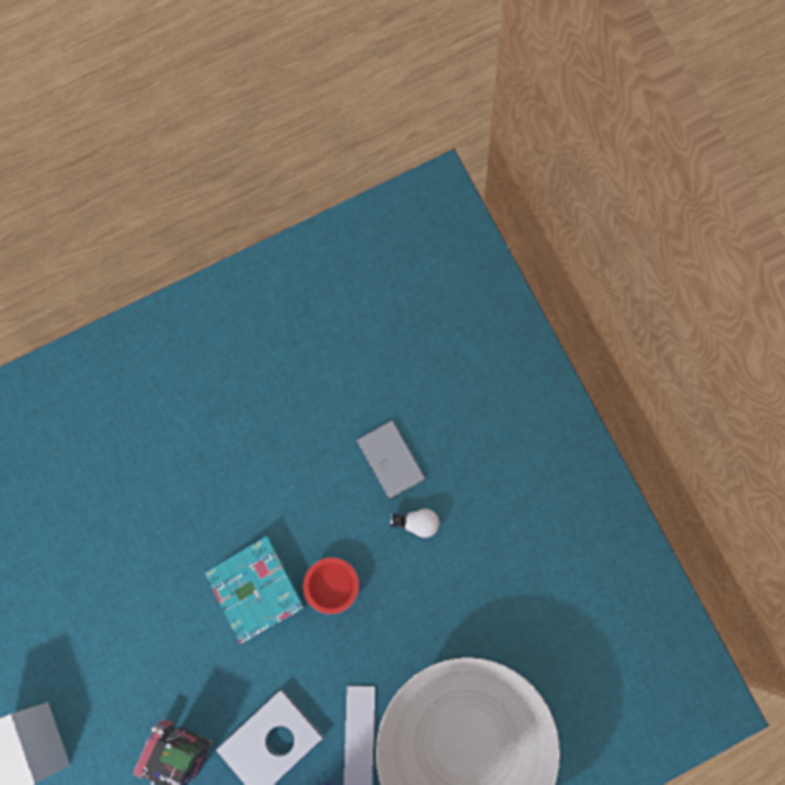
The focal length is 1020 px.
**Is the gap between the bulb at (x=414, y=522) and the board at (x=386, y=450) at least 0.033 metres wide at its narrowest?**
no

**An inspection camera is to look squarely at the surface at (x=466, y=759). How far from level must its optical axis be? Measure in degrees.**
90

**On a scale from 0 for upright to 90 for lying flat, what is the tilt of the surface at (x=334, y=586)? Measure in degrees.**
90

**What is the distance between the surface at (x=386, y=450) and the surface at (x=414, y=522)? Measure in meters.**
0.084

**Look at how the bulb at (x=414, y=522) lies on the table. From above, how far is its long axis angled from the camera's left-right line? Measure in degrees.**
6

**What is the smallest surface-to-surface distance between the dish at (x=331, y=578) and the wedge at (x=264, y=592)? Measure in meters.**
0.007

